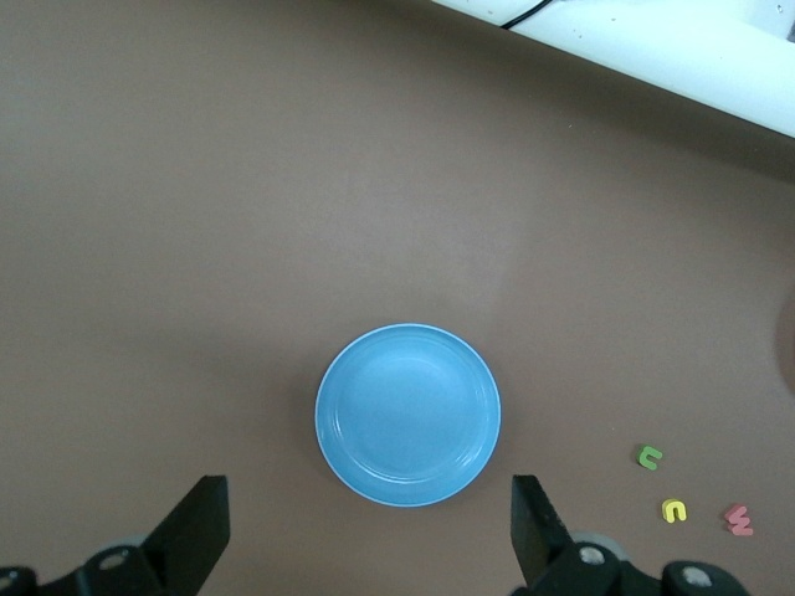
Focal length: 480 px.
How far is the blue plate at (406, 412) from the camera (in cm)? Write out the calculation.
Physical size ≈ 19.6 cm
Edges: (316, 415), (499, 415)
Apparent size = 499 - 316 = 183 px
Depth = focal length × physical size / apparent size = 480 × 19.6 / 183 = 51.4 cm
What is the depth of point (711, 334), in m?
0.554
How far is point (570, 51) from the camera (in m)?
0.533
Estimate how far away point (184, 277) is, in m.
0.517
